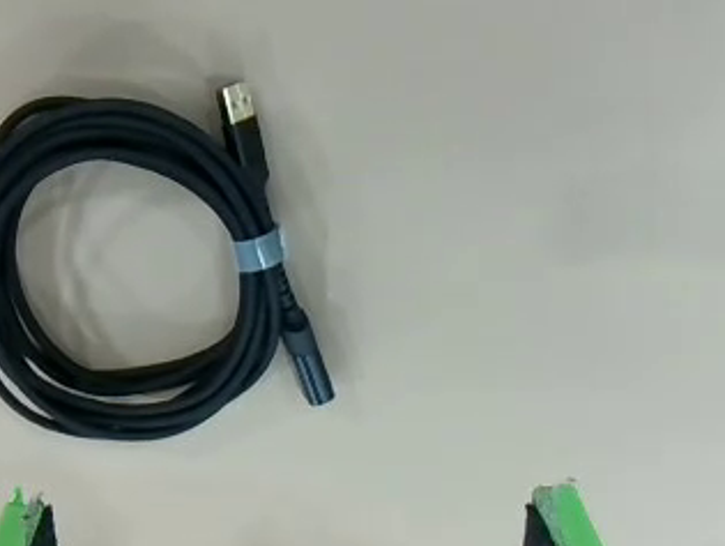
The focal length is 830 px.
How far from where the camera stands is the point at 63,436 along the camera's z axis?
0.315 metres

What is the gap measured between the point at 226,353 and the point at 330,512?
8.5 cm

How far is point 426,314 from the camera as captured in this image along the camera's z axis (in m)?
0.295

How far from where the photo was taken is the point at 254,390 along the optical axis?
1.004 feet

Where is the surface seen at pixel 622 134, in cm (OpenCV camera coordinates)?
(8.9, -4.7, 27.4)

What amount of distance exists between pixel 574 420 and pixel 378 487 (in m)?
0.080

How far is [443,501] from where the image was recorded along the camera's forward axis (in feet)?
1.047

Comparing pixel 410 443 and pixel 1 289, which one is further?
pixel 410 443

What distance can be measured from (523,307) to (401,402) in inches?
2.24

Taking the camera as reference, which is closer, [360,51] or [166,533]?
[360,51]

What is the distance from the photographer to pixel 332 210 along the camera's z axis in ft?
0.931

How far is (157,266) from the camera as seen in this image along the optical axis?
0.291 meters

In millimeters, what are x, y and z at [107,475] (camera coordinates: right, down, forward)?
(-103, 82, 320)

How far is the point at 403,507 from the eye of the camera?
0.321m

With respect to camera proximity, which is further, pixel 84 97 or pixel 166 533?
pixel 166 533

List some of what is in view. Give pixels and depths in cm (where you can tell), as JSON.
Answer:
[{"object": "black connector", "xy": [309, 367], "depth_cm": 28.8}, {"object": "pale band", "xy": [261, 254]}, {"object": "metal-tipped plug", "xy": [242, 118], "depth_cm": 26.6}]

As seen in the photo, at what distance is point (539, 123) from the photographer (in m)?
0.273

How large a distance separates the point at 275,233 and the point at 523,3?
111mm
